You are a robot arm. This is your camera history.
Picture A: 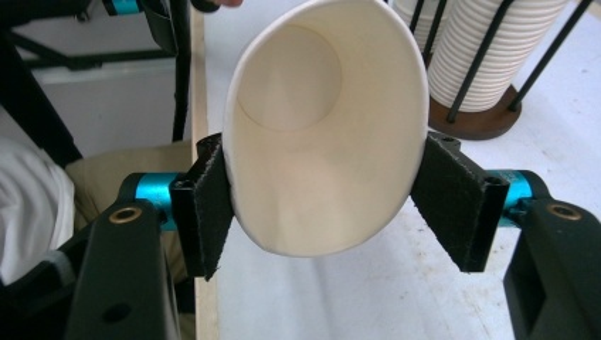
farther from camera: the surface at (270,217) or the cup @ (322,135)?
cup @ (322,135)
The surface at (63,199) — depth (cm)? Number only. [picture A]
31.5
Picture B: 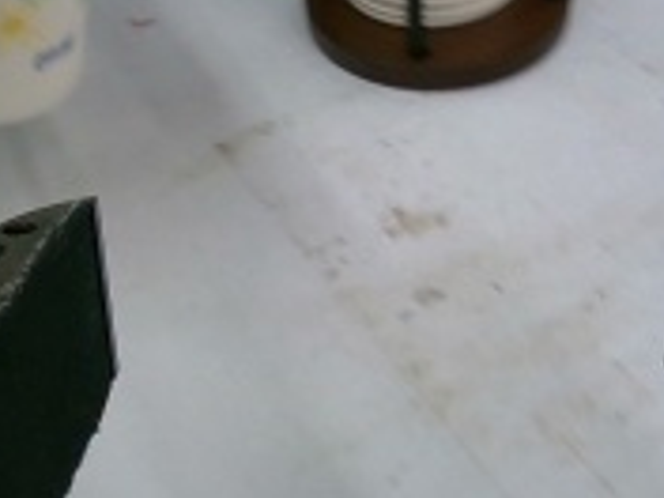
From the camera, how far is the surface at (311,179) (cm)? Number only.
28.3
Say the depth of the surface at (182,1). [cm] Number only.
36.1
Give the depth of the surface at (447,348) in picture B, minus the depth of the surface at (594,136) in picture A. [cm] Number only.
-5.1
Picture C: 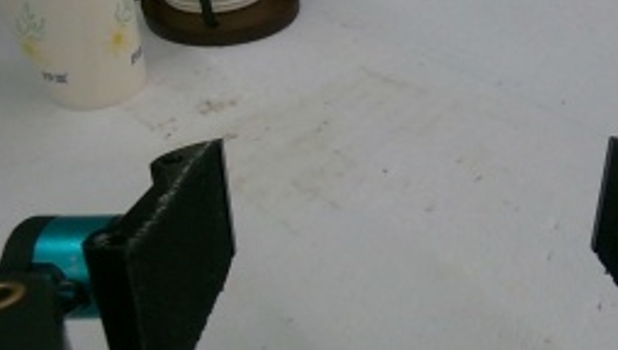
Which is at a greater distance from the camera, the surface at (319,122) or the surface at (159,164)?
surface at (319,122)
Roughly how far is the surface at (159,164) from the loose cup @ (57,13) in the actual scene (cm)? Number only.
19.9
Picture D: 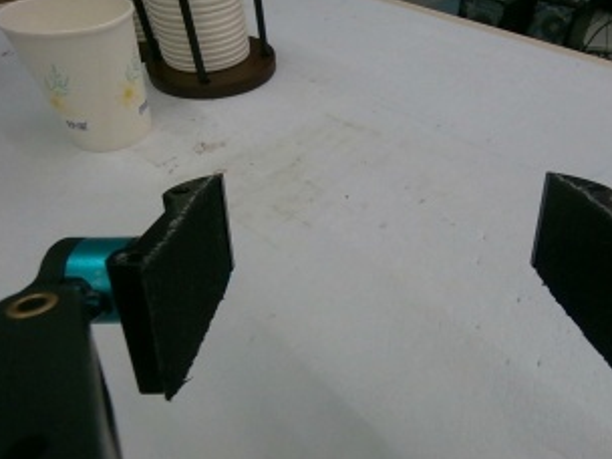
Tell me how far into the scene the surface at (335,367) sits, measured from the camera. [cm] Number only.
18.3
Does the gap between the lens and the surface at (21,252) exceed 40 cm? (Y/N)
N.
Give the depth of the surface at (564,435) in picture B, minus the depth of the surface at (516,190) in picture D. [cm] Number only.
-4.5
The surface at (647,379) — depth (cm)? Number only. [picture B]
22.3
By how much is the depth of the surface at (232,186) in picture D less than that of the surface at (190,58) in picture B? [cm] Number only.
6.1
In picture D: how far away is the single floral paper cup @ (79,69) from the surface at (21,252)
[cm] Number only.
10.7
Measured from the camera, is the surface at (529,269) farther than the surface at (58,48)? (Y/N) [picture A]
N.
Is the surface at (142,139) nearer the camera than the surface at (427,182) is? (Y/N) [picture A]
N.
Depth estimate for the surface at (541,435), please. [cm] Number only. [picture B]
21.4
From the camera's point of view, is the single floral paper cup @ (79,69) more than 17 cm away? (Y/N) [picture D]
Y.
